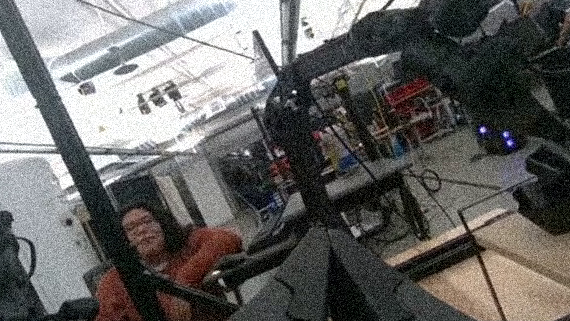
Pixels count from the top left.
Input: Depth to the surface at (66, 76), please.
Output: Approximately 11.5 ft
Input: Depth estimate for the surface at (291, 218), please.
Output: Approximately 4.3 ft
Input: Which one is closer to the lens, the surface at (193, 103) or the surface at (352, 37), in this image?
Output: The surface at (352, 37)
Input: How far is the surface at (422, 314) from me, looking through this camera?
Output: Approximately 0.2 ft
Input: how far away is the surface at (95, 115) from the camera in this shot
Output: Approximately 14.0 ft
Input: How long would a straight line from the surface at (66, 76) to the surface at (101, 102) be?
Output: Approximately 2.7 ft
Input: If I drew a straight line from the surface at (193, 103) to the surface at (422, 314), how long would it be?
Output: Approximately 15.0 ft
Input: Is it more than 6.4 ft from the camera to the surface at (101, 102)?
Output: Yes
